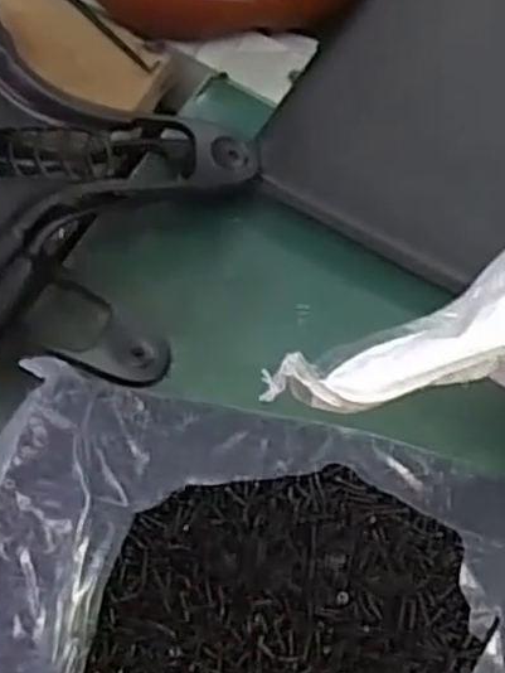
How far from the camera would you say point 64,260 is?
1.587 feet

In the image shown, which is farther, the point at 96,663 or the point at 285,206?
the point at 285,206

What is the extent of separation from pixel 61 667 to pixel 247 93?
1.122 feet

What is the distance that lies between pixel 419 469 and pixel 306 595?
0.269ft

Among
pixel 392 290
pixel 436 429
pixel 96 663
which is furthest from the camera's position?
pixel 392 290

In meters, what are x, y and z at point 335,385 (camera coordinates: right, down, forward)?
(0.026, 0.016, 0.272)

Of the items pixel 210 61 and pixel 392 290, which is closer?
pixel 392 290

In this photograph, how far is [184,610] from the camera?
1.271 feet

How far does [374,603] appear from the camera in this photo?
0.39 m

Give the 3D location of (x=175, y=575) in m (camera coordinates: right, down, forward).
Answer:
(-0.035, 0.110, 0.389)

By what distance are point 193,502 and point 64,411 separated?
76 mm

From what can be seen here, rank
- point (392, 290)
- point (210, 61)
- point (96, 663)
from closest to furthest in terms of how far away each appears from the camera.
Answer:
point (96, 663)
point (392, 290)
point (210, 61)

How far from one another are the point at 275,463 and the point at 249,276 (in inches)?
4.85

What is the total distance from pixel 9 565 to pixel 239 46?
0.35 m

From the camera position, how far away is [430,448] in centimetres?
42.7

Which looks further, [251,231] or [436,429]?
[251,231]

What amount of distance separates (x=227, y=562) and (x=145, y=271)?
0.564 feet

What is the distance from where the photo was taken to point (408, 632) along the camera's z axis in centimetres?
38.1

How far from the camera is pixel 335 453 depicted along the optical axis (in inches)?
16.14

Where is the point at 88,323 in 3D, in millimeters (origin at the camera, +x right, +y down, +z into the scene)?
(-87, -6, 463)

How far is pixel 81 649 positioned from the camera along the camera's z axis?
36.7 cm

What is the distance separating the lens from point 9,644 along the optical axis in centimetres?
37.0

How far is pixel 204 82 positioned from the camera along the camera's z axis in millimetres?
542
